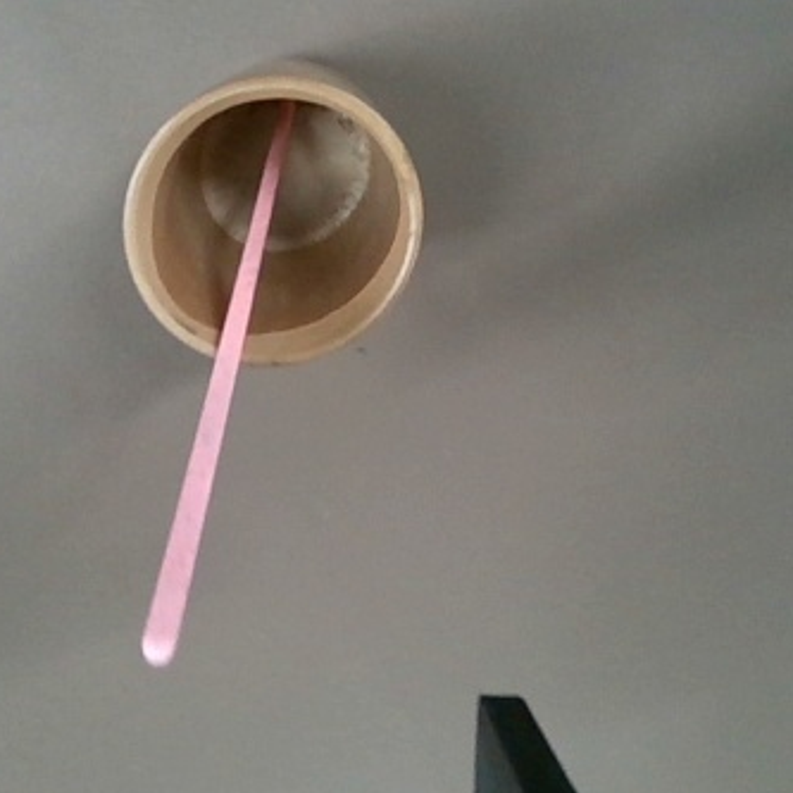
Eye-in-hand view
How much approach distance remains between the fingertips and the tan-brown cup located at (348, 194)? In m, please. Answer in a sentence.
Projected onto the approach axis, the distance from the fingertips to the tan-brown cup located at (348, 194) comes to 0.214m.
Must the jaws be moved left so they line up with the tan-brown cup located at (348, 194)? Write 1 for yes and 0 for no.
0
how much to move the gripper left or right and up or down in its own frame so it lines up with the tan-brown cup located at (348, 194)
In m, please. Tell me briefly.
You'd move 0.041m right and 0.110m up.
